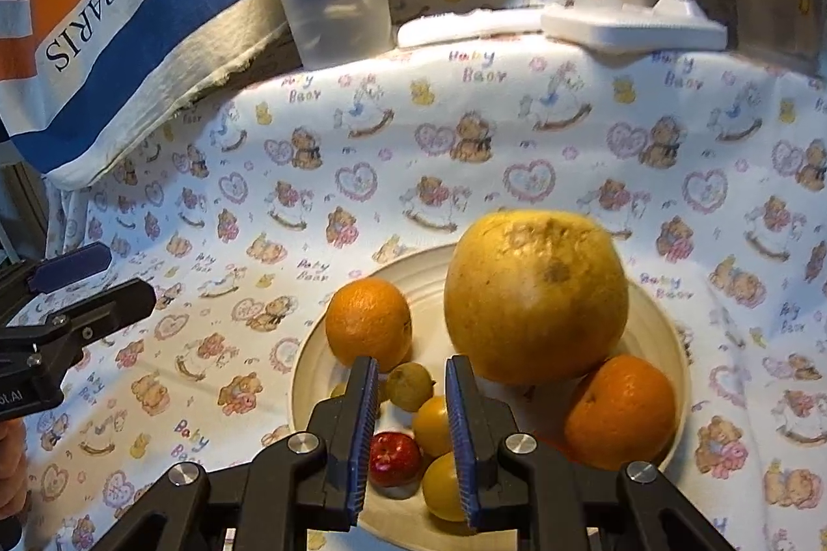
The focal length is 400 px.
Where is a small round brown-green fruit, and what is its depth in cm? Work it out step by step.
Location: (410, 384)
Endpoints: (392, 403), (426, 368)
Size in the image = sqrt((426 - 392)^2 + (403 - 368)^2) = 49 px
True size: about 2.3 cm
Distance = focal length * true size / size in the image = 400 * 2.3 / 49 = 18.8 cm
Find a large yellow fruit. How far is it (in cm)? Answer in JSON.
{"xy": [536, 287], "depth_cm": 14.0}
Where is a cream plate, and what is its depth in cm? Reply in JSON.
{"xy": [403, 522], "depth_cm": 13.4}
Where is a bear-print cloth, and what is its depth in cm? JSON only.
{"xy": [745, 187], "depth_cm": 20.2}
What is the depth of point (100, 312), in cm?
12.6
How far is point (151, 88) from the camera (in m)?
0.261
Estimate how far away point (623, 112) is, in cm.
21.5
